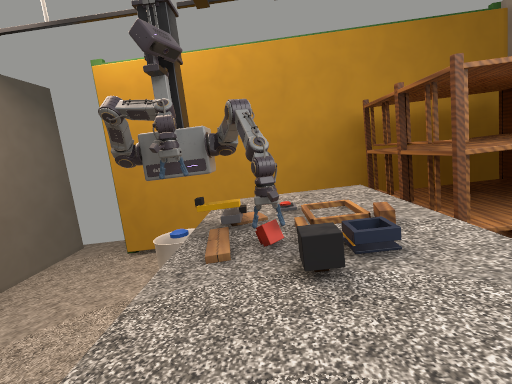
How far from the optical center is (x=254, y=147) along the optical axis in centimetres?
86.9

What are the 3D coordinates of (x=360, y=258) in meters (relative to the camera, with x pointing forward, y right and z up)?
(0.726, 0.264, -0.168)

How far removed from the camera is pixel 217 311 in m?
0.56

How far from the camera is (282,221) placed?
89.0 cm

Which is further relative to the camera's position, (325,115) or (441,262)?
(325,115)

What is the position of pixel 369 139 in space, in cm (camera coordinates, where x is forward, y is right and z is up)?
(288.1, 113.9, 52.7)

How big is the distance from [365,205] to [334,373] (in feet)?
3.31

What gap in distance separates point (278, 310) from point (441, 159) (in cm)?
348.0

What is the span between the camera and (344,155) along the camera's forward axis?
3.29 meters

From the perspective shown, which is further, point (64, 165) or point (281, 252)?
point (64, 165)

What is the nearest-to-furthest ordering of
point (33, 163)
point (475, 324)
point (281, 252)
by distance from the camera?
point (475, 324) → point (281, 252) → point (33, 163)

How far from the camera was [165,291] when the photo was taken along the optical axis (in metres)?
0.68

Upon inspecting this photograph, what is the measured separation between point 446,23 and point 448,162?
148.7cm

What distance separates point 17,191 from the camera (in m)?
3.19

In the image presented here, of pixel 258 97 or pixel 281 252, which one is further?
pixel 258 97

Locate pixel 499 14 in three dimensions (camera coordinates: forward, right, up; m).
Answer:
(3.039, 2.578, 1.879)

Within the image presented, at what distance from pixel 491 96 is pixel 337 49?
1.77 meters

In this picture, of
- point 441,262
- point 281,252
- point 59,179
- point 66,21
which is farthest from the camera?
point 59,179

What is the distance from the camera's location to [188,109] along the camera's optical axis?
3.27 m

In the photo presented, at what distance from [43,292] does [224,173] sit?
6.990ft

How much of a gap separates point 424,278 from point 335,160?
111.33 inches

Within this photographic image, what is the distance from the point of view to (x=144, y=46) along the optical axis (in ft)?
3.33

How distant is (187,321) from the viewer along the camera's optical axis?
1.770 ft
